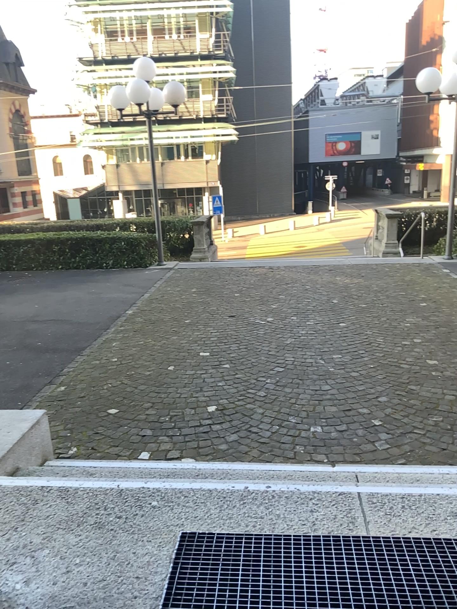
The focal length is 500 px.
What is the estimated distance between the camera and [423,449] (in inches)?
135

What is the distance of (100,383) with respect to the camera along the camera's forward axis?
4824 millimetres

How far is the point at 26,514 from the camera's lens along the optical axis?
2.34 meters

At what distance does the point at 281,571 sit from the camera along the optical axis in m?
1.91

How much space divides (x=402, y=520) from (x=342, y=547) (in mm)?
325

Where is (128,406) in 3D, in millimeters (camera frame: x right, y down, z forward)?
(-845, 931, 4312)

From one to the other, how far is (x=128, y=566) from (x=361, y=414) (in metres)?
2.51

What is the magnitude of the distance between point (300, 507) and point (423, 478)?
2.23 ft

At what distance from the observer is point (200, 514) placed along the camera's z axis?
2287 mm

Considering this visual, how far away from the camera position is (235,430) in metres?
3.84

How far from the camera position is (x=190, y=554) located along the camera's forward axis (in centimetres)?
202

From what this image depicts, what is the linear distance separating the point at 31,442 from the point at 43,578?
131 centimetres

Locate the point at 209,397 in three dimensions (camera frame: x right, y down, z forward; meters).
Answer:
(-0.16, 0.88, 4.45)

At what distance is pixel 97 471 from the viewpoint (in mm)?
2709

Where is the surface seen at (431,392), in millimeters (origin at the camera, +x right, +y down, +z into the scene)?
(1738, 810, 4316)

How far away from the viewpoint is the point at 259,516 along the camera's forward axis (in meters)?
2.25
